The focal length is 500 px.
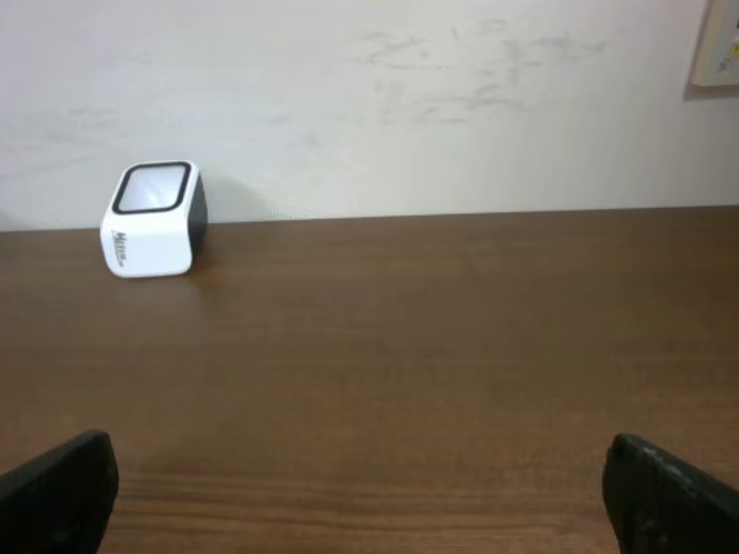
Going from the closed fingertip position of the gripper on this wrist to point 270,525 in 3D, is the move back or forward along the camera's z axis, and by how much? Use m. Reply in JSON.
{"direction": "forward", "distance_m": 0.173}

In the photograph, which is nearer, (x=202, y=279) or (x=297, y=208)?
(x=202, y=279)

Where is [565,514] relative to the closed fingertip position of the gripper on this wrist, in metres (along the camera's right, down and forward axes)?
(0.107, 0.092, 0.171)

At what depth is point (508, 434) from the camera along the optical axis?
1.037 ft

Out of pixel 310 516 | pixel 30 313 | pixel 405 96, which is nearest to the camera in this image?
pixel 310 516

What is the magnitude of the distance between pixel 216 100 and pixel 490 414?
0.453 metres

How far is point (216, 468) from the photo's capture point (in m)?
0.302

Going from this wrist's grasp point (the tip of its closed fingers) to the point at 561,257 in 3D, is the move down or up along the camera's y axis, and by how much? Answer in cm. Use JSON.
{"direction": "up", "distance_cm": 5.4}

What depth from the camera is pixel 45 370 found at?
39.2 cm

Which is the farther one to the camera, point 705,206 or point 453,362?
point 705,206

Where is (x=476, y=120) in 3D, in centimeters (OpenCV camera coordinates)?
(12.2, -17.9, 57.3)

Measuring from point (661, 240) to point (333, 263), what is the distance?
0.350 metres

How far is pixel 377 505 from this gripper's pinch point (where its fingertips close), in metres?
0.203

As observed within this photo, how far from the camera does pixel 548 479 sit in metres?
0.286

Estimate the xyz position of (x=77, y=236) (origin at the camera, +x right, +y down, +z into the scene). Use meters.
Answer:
(-0.371, -0.052, 0.623)

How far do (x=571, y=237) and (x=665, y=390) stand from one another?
24.0cm

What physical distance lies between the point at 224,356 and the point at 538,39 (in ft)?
1.484

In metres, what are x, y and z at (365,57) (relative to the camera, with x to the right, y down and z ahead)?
(-0.004, -0.238, 0.540)

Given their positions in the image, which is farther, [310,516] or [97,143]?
[97,143]

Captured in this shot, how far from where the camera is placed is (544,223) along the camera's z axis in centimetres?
58.7

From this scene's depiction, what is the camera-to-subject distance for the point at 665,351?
0.378 m

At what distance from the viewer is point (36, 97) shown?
0.566 meters

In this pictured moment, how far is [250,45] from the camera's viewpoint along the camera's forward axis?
1.755ft

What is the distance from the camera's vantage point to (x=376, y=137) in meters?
0.584

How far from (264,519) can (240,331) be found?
18.6cm

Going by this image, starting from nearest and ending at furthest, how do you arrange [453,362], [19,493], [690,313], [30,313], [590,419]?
[19,493] < [590,419] < [453,362] < [690,313] < [30,313]

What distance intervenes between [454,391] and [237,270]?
0.277 m
